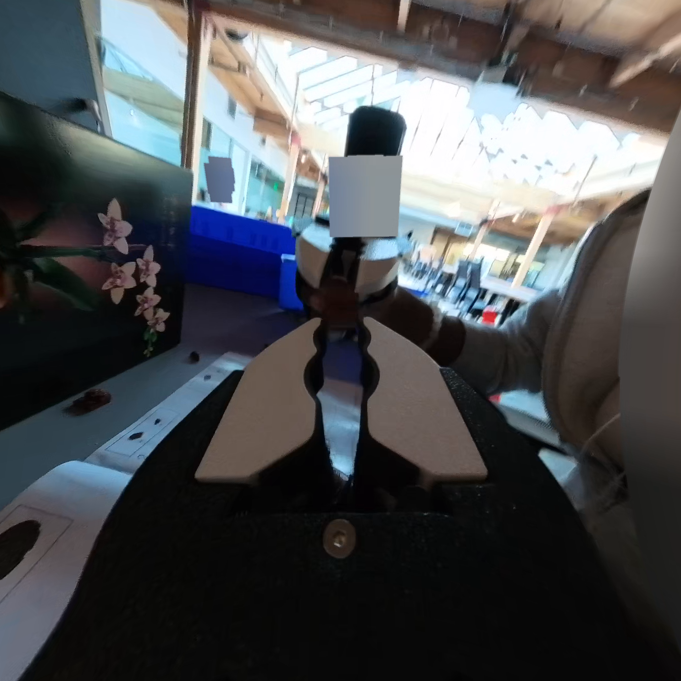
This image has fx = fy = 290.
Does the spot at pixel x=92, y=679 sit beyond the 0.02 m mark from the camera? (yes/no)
Yes

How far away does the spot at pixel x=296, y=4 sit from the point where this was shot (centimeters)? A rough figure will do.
Around 322 cm

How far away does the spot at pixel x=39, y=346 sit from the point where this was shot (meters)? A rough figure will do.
Around 0.19 m

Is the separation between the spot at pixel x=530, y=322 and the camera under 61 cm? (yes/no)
Yes

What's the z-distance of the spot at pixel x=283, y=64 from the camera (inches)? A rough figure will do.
Around 171 in

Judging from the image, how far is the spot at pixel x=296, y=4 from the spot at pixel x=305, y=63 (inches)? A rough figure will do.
Around 43 in

